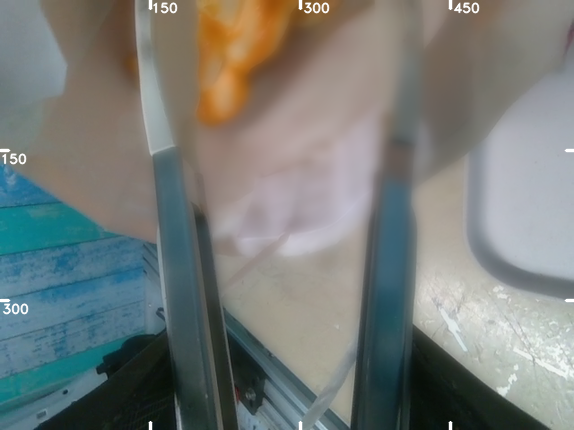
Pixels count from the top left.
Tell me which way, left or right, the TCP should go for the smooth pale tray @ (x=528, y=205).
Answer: right
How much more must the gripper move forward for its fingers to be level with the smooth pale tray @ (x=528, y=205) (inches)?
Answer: 4.1
